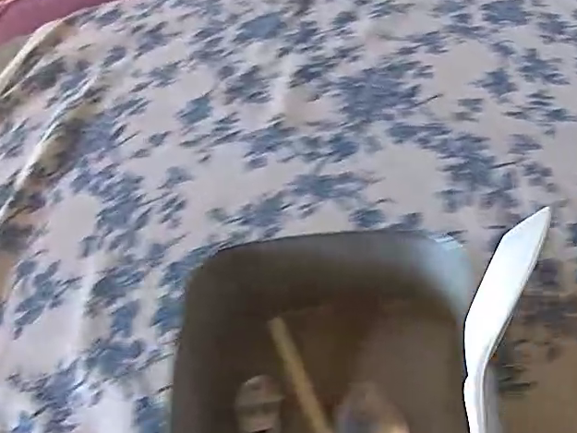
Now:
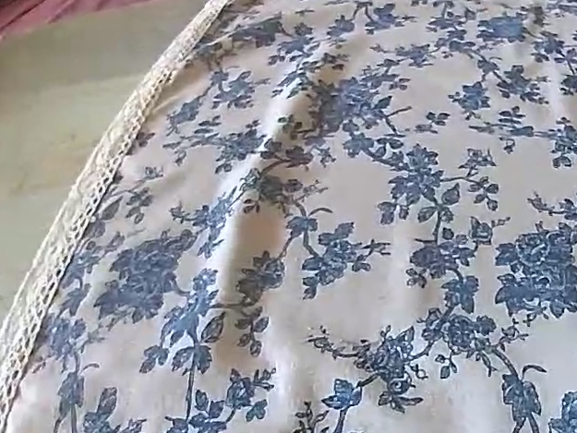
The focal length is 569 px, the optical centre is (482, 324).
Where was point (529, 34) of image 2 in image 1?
[284, 28]
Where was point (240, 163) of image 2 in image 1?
out of view
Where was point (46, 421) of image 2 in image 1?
out of view
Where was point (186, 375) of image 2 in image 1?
out of view
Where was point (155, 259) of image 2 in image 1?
out of view
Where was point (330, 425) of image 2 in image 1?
out of view
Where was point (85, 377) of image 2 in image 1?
out of view
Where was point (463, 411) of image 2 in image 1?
out of view
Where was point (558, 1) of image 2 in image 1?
out of view
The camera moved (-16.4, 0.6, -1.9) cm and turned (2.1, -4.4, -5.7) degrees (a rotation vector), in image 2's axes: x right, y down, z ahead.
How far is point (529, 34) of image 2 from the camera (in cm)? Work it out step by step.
Match in image 1: (284, 28)
Lens distortion: too large to triangulate
Depth by eye ≈ 48.9 cm
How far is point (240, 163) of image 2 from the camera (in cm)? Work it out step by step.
Match in image 1: out of view, so can't triangulate
Depth by eye ≈ 34.8 cm
